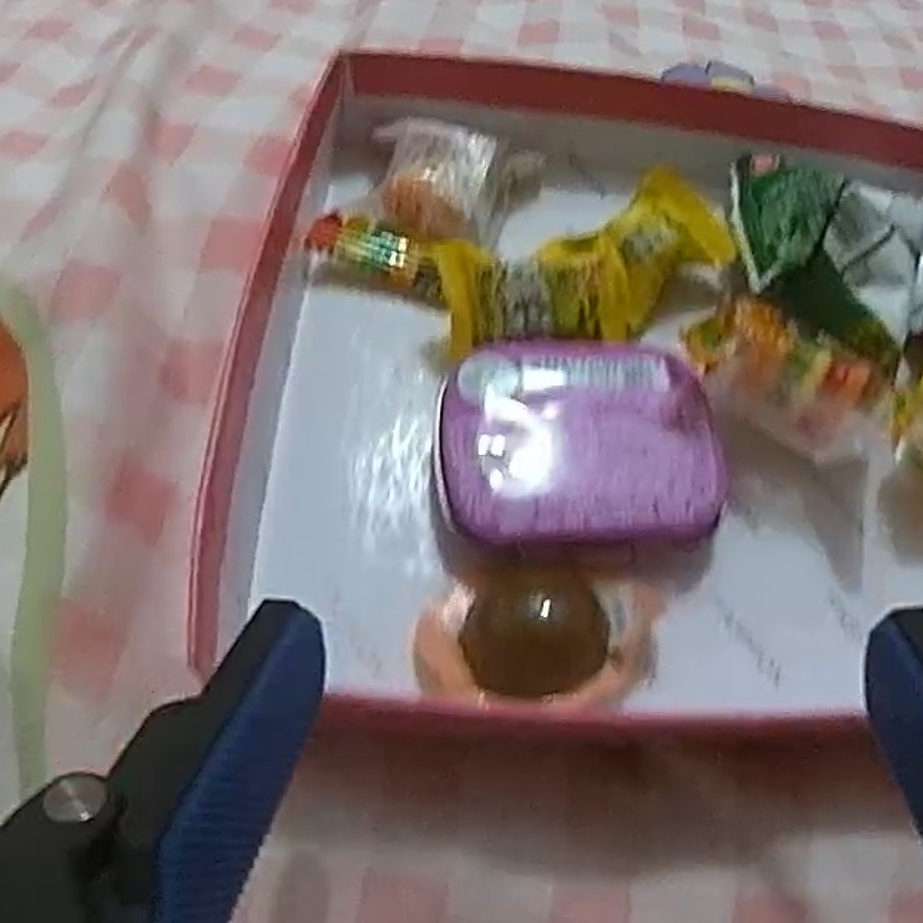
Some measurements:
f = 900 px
Input: Can the camera see the green packet right now?
Output: Yep
Input: The red-rimmed tray at [248, 387] is how far from the camera? Don't use digits.
Output: Seventeen centimetres
Input: Any idea how wide the purple tin is? Don't use digits.
Output: Six centimetres
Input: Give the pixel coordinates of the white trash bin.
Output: Not visible
Input: At what distance from the camera does the brown round candy appear? Don't use digits.
Output: Sixteen centimetres
